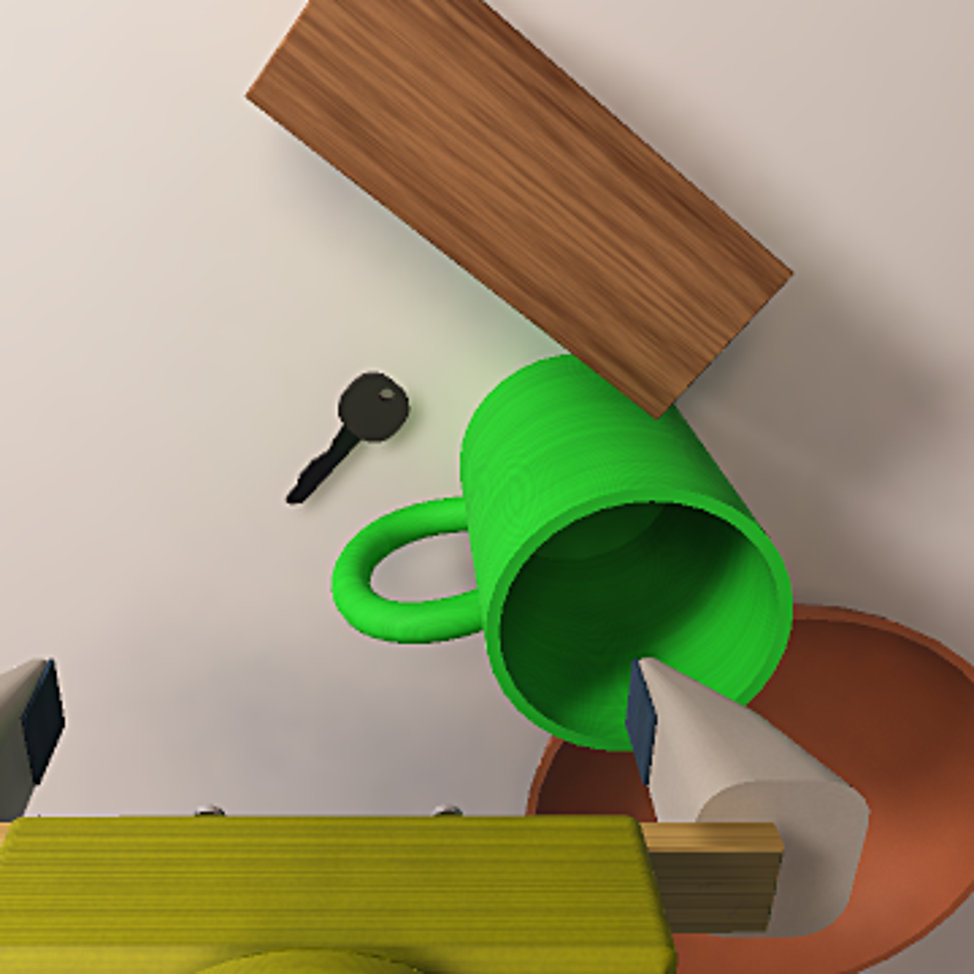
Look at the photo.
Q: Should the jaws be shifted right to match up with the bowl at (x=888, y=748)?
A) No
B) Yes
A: B
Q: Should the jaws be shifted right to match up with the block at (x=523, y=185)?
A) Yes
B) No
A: A
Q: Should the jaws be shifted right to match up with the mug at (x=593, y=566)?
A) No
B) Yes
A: B
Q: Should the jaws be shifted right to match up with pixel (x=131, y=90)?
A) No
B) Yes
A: A
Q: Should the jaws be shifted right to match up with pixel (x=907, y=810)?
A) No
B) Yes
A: B
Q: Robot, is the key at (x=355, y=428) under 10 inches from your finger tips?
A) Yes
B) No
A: A
